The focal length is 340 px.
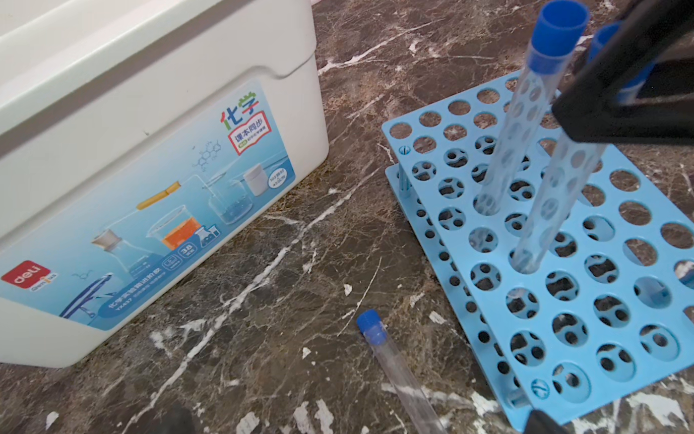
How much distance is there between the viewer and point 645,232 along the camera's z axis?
0.594 feet

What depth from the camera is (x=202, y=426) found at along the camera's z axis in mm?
224

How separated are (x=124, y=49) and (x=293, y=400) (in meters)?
0.204

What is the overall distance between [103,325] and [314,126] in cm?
20.9

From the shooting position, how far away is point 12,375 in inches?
10.49

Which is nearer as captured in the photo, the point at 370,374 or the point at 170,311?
the point at 370,374

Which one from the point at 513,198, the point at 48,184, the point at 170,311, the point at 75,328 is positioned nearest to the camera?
the point at 48,184

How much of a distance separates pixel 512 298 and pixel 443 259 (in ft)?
0.228

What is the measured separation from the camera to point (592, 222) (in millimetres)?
194

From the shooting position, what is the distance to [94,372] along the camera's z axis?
25.6 centimetres

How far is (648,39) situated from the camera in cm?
7.6

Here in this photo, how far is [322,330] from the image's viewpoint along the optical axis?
0.244 m

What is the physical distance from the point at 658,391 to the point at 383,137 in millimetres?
265

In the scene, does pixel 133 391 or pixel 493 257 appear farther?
pixel 133 391

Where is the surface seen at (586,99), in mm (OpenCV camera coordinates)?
(68, -31, 96)

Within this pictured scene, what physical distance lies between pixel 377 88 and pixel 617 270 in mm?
271

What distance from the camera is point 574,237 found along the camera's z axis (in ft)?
0.614

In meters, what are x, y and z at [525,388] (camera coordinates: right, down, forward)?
(0.084, 0.076, 0.154)

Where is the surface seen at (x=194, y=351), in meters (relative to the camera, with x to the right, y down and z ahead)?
(-0.113, 0.094, 0.252)

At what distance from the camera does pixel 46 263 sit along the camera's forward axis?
193 mm

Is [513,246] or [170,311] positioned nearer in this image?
[513,246]

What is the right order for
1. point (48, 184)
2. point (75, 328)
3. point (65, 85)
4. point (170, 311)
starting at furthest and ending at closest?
point (170, 311) > point (75, 328) > point (48, 184) > point (65, 85)

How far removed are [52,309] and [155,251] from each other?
2.51 inches
